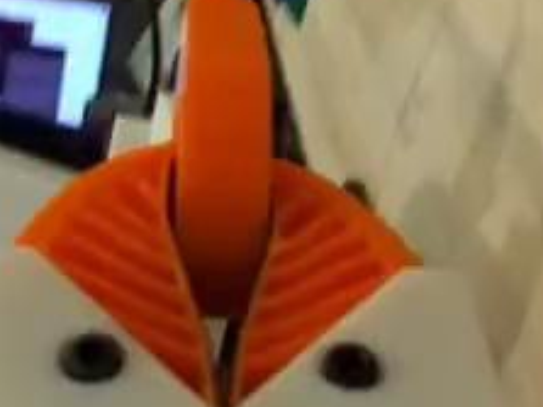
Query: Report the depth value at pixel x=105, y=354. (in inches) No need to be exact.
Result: 5 inches or so.
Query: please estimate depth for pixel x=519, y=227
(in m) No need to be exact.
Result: Estimated at 0.42 metres.
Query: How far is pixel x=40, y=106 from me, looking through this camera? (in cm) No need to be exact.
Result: 205 centimetres.
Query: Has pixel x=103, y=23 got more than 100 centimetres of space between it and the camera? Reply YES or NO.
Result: YES.
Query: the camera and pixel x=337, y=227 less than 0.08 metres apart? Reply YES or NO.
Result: NO.
